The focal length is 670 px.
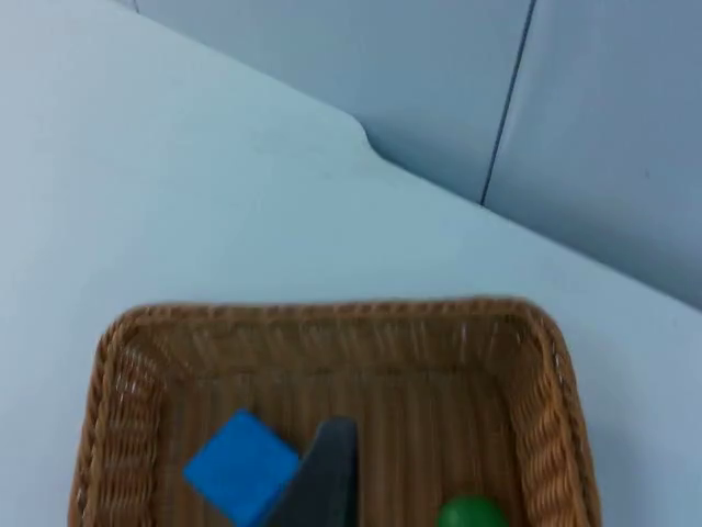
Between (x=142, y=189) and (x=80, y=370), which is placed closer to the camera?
(x=80, y=370)

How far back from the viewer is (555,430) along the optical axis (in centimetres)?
40.3

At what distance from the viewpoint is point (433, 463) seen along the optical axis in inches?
17.19

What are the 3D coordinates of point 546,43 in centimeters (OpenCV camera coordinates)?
(12.8, -15.6, 43.8)

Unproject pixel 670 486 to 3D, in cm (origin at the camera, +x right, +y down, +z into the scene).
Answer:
(20.8, 13.3, 43.8)

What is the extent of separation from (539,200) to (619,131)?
0.11m

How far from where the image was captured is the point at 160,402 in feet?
1.51

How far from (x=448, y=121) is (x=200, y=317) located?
26.4 cm

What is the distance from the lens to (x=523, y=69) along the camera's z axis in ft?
1.53

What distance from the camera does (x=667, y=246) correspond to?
0.52 m

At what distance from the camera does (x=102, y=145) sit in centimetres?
59.5

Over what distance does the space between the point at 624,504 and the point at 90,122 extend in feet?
1.74

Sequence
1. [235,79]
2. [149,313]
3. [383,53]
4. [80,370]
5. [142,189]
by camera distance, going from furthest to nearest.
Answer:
1. [235,79]
2. [142,189]
3. [383,53]
4. [80,370]
5. [149,313]

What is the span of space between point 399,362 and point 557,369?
0.11m

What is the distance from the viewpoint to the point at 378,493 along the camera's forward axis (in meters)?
0.43

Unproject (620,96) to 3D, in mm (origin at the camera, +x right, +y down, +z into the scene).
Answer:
(176, -121, 438)

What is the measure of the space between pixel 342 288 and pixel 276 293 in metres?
0.05

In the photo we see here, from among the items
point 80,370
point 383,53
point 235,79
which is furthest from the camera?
point 235,79

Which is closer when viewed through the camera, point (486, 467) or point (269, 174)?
point (486, 467)

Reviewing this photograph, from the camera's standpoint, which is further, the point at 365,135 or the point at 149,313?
the point at 365,135

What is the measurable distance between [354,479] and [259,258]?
451 millimetres

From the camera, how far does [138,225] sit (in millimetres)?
552

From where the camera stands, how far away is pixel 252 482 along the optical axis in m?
0.38
